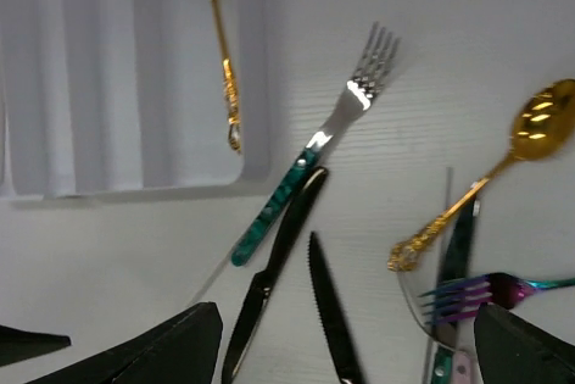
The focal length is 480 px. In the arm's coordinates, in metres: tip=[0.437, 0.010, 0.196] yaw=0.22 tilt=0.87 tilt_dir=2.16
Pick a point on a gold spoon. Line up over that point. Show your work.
Gold spoon: at (218, 31)
Going straight down, the gripper lands at: (458, 260)
Offset right in the image ≈ -0.187 m
Offset up in the image ≈ 0.177 m
Image right, in the arm's axes = (cos(yaw), sin(yaw)) = (cos(0.22), sin(0.22)) = (0.976, 0.218)
Image up, in the arm's axes = (-sin(yaw), cos(yaw)) = (-0.218, 0.976)
Move = offset right × image right + offset up × image up = -0.187 × (0.976, 0.218) + 0.177 × (-0.218, 0.976) = (-0.221, 0.132) m
New position = tip + move = (0.437, 0.010) + (-0.221, 0.132) = (0.216, 0.142) m
Length of the move = √((-0.221)² + 0.132²) = 0.257 m
Lined up before the move (within 0.02 m)? 0.257 ≥ 0.02, so no
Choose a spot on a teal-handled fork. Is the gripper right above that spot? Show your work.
Teal-handled fork: at (312, 157)
Going straight down, the gripper lands at: (458, 260)
Offset right in the image ≈ -0.106 m
Offset up in the image ≈ 0.073 m
Image right, in the arm's axes = (cos(yaw), sin(yaw)) = (cos(0.22), sin(0.22)) = (0.976, 0.218)
Image up, in the arm's axes = (-sin(yaw), cos(yaw)) = (-0.218, 0.976)
Move = offset right × image right + offset up × image up = -0.106 × (0.976, 0.218) + 0.073 × (-0.218, 0.976) = (-0.119, 0.048) m
New position = tip + move = (0.437, 0.010) + (-0.119, 0.048) = (0.318, 0.058) m
Length of the move = √((-0.119)² + 0.048²) = 0.128 m
Lined up (within 0.02 m)? 0.128 ≥ 0.02, so no
